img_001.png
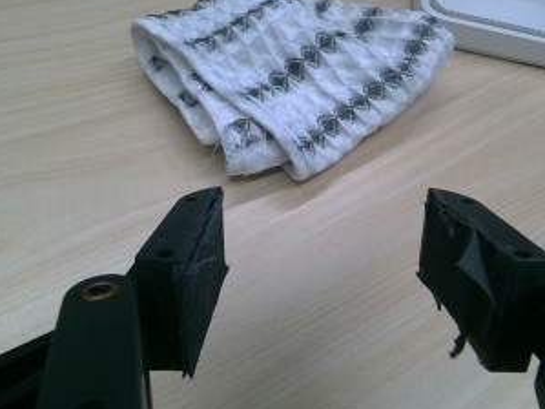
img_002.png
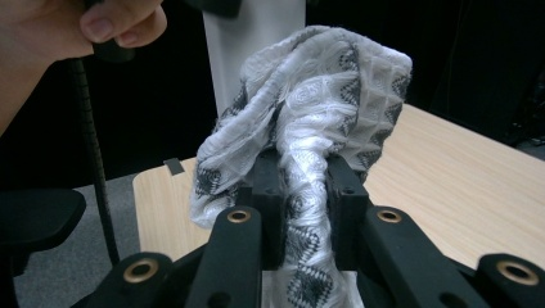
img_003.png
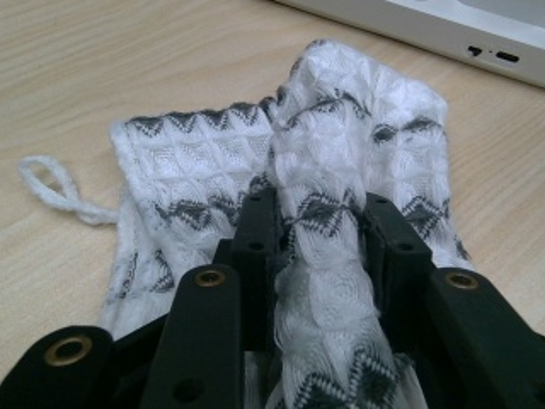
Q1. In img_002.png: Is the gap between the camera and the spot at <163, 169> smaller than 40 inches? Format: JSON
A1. {"answer": true}

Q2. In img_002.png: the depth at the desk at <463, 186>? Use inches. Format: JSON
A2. {"answer_in": 15.6}

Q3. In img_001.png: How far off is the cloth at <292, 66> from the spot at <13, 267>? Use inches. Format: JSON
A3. {"answer_in": 5.6}

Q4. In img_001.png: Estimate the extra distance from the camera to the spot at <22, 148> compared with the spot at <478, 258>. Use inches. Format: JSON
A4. {"answer_in": 4.0}

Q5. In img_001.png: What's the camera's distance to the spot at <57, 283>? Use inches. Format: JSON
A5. {"answer_in": 5.7}

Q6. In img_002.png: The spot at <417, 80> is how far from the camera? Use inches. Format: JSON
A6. {"answer_in": 67.2}

